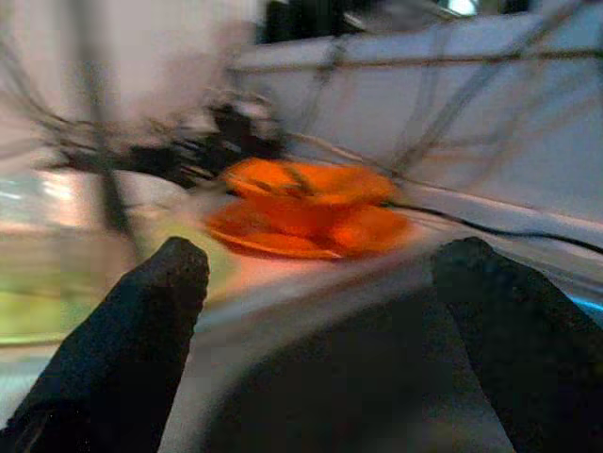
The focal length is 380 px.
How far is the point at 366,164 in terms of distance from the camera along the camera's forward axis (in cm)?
57.0

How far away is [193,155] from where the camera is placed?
0.633 m

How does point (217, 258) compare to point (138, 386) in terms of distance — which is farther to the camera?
point (217, 258)

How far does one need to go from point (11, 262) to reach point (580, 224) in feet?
1.585

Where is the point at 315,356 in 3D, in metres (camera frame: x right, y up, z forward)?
(0.010, -0.092, 0.260)

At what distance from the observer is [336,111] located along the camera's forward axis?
0.616 metres

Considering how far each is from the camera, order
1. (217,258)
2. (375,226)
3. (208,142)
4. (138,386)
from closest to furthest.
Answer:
1. (138,386)
2. (217,258)
3. (375,226)
4. (208,142)

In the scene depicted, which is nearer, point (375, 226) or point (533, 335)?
point (533, 335)

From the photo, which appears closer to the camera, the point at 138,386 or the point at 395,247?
the point at 138,386

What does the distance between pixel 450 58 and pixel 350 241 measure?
10.15 inches

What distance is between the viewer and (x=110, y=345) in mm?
61

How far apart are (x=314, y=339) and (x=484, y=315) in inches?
7.57

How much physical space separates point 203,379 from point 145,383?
146 millimetres

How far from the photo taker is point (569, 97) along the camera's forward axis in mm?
365

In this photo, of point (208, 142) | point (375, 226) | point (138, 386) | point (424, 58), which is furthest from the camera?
point (208, 142)

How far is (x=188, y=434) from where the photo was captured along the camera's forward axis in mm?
171

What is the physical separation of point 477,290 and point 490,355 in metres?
0.014

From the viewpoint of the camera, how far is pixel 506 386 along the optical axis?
7.2 cm

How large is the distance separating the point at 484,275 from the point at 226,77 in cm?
88.3

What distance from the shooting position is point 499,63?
15.95 inches

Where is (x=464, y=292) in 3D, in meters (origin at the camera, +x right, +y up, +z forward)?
(0.038, -0.016, 0.088)

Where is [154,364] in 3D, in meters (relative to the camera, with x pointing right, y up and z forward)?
(-0.026, -0.026, 0.068)

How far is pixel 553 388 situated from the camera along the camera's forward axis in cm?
6.3
